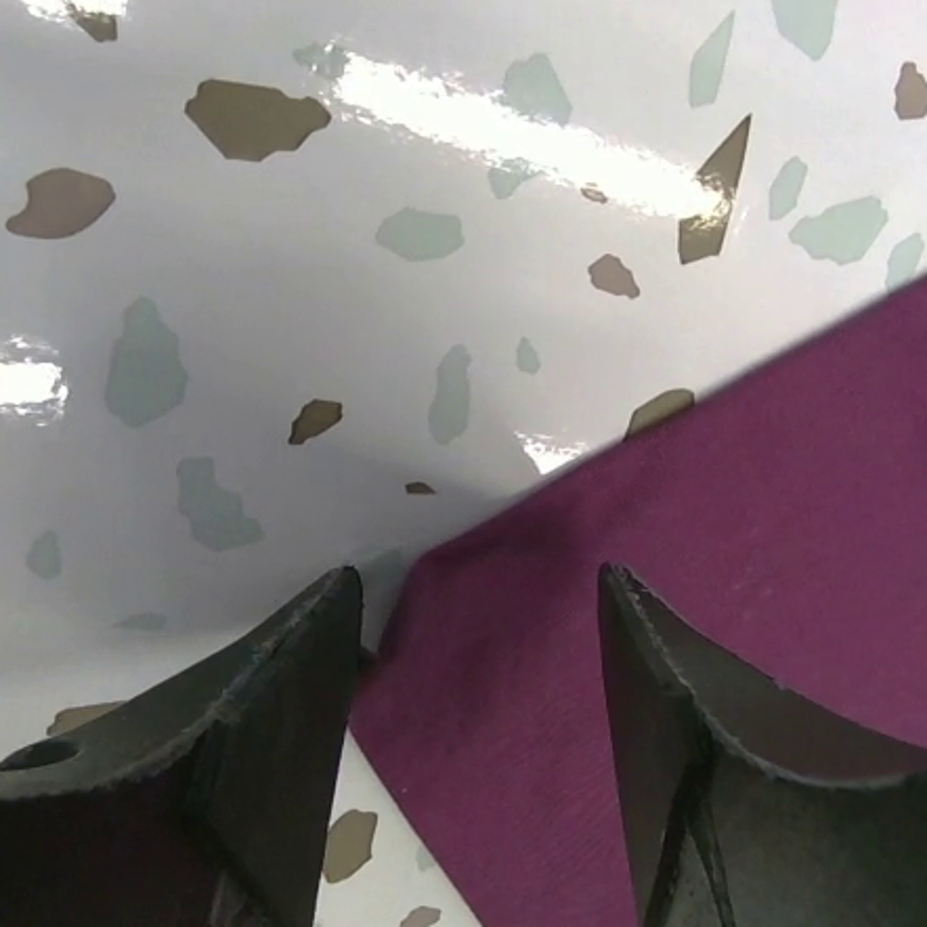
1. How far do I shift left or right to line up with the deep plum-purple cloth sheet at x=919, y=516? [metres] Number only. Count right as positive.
0.105
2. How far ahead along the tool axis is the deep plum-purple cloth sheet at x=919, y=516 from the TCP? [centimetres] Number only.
3.8
